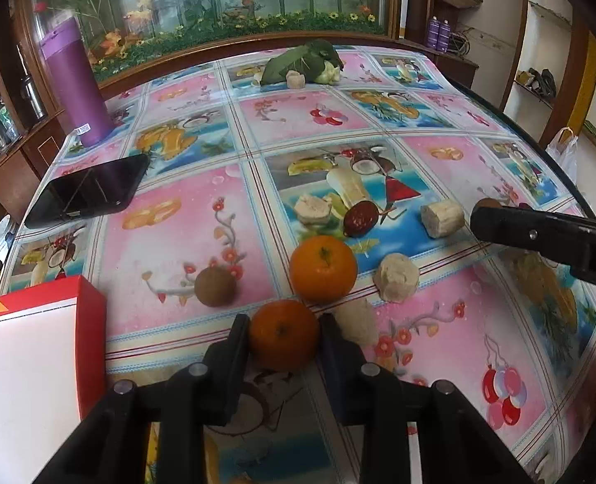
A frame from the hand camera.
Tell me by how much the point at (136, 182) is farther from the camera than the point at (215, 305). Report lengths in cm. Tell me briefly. 7.0 cm more distance.
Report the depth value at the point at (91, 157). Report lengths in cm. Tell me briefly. Looks like 25.2 cm.
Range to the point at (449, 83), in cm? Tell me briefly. 43.0 cm or so.
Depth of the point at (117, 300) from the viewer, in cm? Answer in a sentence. The point at (117, 300) sits about 13.4 cm away.
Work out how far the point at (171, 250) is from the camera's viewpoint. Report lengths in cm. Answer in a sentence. Its depth is about 15.7 cm.
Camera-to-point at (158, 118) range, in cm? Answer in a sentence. I'd say 29.4 cm.
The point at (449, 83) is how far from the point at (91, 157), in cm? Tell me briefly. Roughly 71.1 cm.
